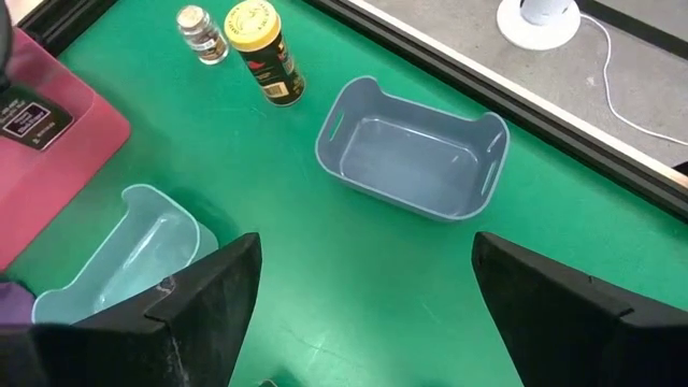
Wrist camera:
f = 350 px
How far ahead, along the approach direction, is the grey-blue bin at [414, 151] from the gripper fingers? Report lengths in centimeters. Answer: approx. 25.7 cm
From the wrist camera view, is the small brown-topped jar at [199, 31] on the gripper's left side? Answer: yes
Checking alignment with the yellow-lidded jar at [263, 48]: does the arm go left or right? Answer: left
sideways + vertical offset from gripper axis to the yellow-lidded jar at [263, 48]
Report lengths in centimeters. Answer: 8.3 cm to the left; 6.6 cm up
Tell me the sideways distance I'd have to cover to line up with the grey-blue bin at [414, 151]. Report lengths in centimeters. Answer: 6.3 cm to the right
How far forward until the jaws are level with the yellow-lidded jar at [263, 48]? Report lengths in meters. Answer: approx. 0.244 m
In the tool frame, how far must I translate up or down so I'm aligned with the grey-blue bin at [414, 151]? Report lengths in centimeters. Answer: 3.1 cm down
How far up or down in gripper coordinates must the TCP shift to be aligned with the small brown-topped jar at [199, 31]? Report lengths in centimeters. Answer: 8.8 cm up
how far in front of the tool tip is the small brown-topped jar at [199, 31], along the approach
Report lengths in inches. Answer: approx. 13.2 in
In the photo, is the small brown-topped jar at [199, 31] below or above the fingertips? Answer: above
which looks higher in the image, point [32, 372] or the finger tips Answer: the finger tips
